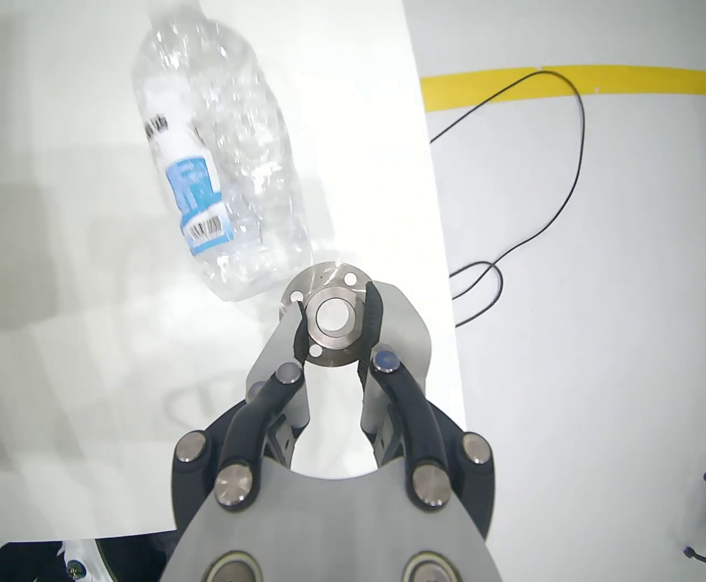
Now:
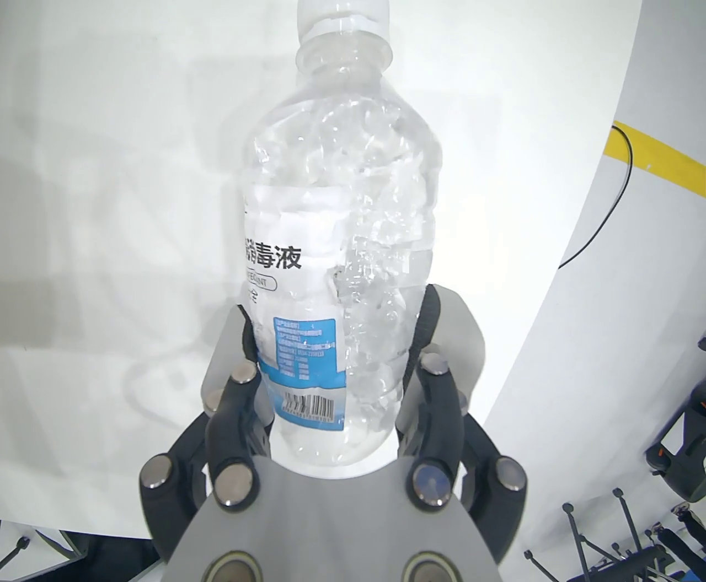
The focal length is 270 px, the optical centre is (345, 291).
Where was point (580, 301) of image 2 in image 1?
[602, 236]
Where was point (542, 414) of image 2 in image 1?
[628, 374]
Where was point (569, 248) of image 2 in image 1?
[560, 190]
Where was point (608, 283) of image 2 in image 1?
[621, 208]
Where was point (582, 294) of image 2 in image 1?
[600, 229]
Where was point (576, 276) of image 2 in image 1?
[583, 214]
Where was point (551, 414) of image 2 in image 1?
[638, 371]
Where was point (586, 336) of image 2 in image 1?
[629, 271]
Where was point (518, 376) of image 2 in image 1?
[578, 338]
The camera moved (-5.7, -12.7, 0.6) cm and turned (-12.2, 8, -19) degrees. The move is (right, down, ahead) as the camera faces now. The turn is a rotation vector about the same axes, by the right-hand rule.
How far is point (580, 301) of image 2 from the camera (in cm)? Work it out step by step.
Same point in image 1: (602, 236)
Lens distortion: too large to triangulate
Estimated depth ≈ 89.0 cm
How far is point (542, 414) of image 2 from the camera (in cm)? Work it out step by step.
Same point in image 1: (628, 374)
Lens distortion: too large to triangulate
Estimated depth ≈ 106.8 cm
